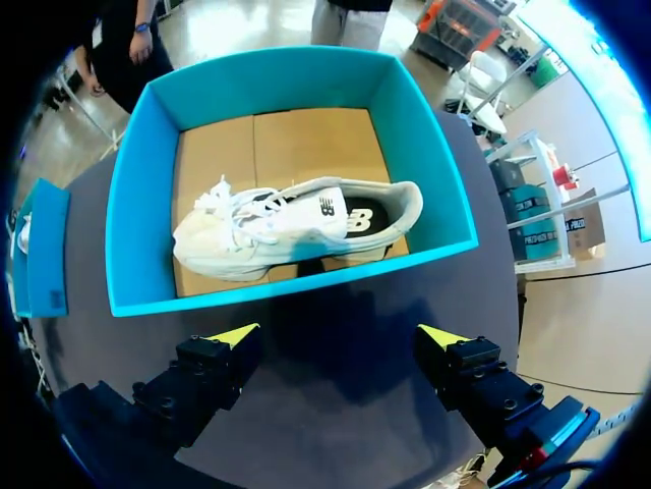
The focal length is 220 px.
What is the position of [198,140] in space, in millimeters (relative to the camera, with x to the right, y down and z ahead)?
(-236, -185, 267)

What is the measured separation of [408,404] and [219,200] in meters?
0.415

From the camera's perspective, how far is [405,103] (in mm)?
239

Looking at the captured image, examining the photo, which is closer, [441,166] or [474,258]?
[441,166]

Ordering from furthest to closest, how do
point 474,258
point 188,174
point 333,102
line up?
point 474,258
point 333,102
point 188,174

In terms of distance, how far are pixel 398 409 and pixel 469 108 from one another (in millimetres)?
1649

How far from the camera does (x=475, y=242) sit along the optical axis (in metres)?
0.192

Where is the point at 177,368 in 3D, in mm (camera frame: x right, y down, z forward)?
(-60, 44, 53)

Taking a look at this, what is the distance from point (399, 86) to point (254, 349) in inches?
13.64

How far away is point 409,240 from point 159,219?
1.209 feet

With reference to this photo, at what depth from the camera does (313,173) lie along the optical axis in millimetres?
304

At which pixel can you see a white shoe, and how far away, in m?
(296, 229), 0.184 m

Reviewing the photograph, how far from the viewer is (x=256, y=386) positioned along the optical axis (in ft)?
0.815

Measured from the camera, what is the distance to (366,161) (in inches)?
12.90

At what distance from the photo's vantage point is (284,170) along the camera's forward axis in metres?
0.295

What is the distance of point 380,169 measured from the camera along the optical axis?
1.090 feet

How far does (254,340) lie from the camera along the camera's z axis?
3.88 inches

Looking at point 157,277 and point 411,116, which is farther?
point 411,116
